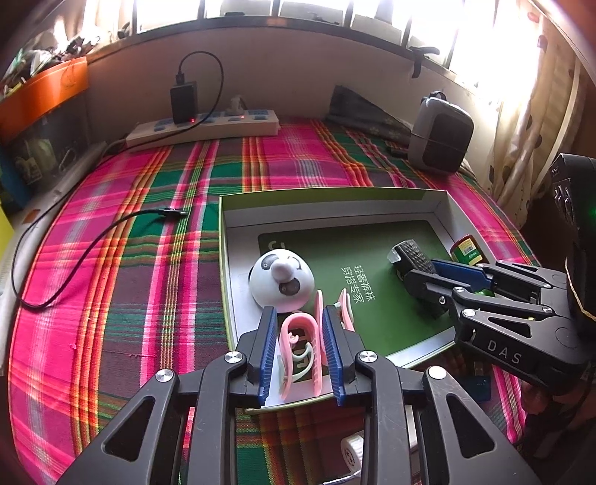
need width of the white round gadget at (280, 280)
A: 149 mm
B: 41 mm
C: 21 mm
D: 78 mm
=> B: 41 mm
